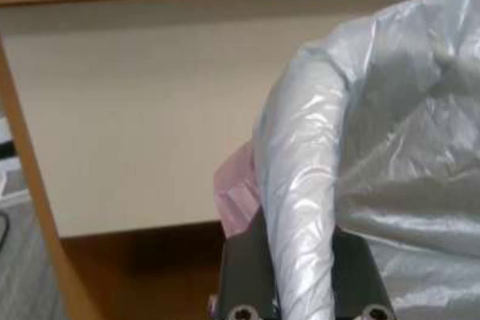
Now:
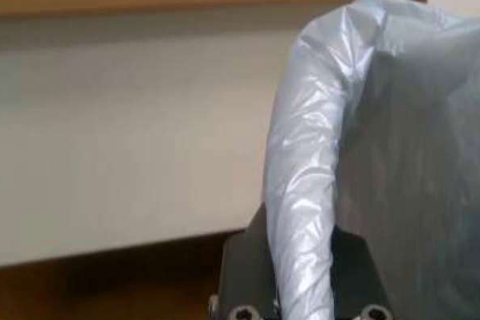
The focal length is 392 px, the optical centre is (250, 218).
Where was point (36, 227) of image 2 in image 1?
[127, 199]
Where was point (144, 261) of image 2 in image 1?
[203, 241]
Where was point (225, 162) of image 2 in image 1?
hidden
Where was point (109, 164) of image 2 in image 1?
[198, 140]
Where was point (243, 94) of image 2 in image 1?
hidden
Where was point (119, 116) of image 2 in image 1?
[211, 94]
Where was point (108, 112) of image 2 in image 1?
[201, 90]
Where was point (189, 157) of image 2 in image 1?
hidden
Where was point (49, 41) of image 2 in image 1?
[153, 20]
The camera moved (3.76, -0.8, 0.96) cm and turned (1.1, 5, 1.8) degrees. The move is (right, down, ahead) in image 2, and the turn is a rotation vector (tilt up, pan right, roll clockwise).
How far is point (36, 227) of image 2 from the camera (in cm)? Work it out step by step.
In image 1: (127, 199)
Lens distortion: small
Without the rotation = (127, 199) rotated by (-1.1, -5, -1.8) degrees = (88, 211)
Parallax in x = 88 - 36 = 52 px
Pixels from centre = 88 - 250 = -162 px
Depth = (focal length × move right - pixels from centre × move ahead) / parallax = (392 × 3.76 - (-162) × 0.96) / 52 = (1473.92 - (-155.52)) / 52 = 1629.44 / 52 = 31.3 cm
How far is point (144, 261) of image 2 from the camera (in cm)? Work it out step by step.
In image 1: (203, 241)
Lens distortion: small, but non-square pixels can throw off triangulation
Depth ≈ 63.1 cm
